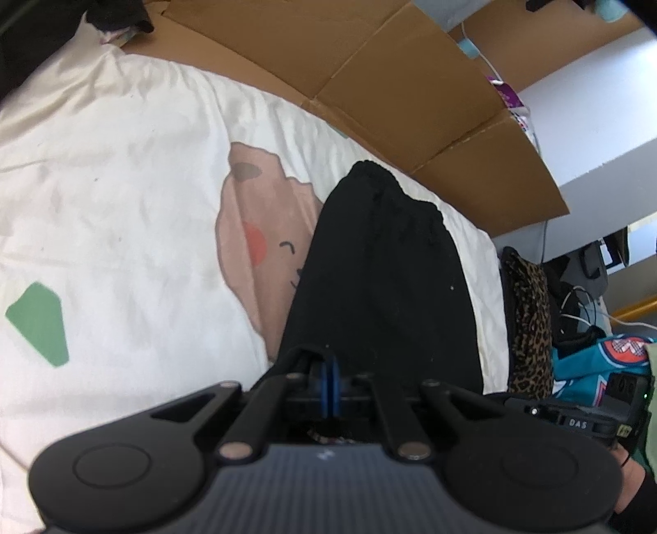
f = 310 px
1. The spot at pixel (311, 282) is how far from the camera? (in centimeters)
The camera is 23.9 centimeters from the spot at pixel (311, 282).
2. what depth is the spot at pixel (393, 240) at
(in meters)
It's roughly 0.307 meters from the lens.
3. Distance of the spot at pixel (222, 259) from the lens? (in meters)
The depth is 0.217 meters.
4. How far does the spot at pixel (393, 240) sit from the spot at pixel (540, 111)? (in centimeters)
Close to 56.9 centimeters.
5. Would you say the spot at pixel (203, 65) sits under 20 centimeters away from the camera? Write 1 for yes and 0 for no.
0
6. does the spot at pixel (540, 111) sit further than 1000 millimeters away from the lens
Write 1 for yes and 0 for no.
0
